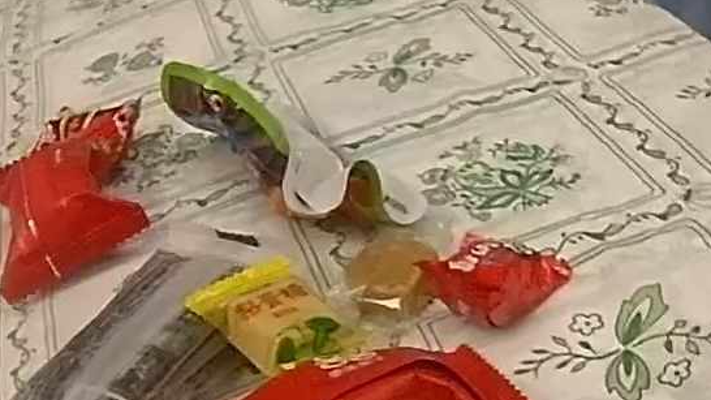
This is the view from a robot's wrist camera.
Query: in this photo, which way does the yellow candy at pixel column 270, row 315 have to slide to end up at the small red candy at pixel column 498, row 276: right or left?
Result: right
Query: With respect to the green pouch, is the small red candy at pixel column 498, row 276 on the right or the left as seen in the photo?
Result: right
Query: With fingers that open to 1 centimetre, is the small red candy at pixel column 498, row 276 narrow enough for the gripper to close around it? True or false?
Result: false
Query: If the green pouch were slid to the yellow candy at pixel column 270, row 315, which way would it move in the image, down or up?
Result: down
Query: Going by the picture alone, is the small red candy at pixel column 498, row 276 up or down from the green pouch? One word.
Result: down
